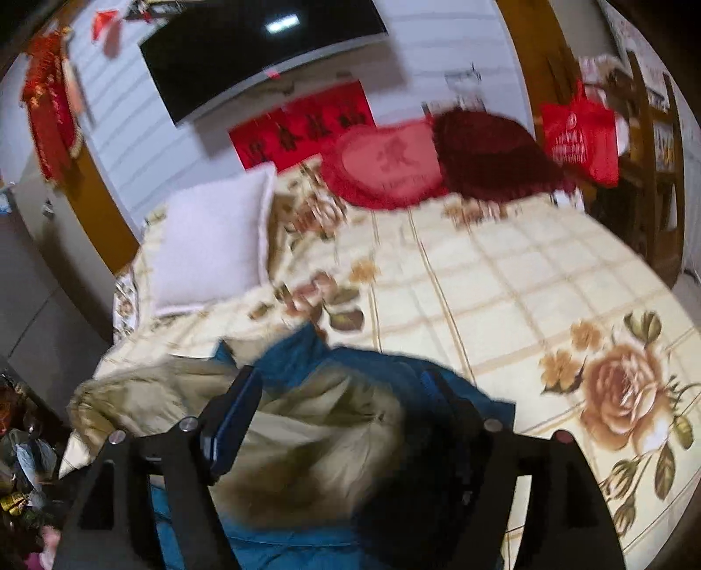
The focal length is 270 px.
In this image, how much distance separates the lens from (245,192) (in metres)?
0.654

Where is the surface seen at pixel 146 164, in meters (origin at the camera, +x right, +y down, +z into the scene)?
(-0.790, -0.554, 0.787)

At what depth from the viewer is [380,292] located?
1.440ft

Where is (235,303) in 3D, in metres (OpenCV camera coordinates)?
(-0.238, 0.009, 0.588)

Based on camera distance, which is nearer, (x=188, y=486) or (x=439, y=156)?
(x=188, y=486)

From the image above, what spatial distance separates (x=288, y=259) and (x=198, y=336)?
1.065ft

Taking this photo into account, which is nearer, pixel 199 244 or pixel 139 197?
pixel 199 244

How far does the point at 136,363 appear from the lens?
0.557 meters

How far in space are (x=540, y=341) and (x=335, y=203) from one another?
0.705 m

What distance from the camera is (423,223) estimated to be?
63.6cm

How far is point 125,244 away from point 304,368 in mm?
1231

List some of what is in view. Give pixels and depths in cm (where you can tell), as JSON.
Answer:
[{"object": "white pillow", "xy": [215, 237], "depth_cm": 63.0}, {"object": "jacket", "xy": [298, 355], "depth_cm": 33.2}, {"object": "cream checked sheet", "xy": [526, 285], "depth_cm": 33.3}, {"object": "red bag", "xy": [578, 136]}, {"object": "dark red cushion", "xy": [491, 154], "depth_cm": 66.2}, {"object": "red heart cushion", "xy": [390, 167], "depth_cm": 73.0}]

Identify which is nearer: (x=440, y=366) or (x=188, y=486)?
(x=188, y=486)

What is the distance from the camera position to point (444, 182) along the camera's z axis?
69.9 centimetres

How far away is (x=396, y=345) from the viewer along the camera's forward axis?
0.349m

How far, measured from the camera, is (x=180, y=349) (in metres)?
0.525

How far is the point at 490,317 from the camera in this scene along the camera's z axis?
0.321 metres

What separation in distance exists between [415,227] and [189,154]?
85.4cm
